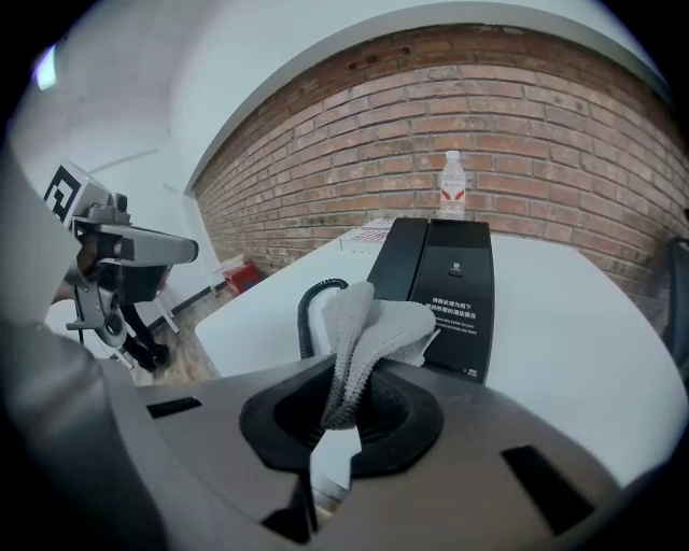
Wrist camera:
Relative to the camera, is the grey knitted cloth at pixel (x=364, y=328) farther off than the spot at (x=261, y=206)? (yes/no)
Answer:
no
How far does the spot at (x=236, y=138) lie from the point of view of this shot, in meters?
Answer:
approximately 0.751 m
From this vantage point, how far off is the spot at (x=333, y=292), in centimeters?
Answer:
approximately 25.6 cm
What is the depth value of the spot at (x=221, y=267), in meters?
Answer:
approximately 1.141 m
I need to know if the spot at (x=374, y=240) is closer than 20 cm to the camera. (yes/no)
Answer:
no
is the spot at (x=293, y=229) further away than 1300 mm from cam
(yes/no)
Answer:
no
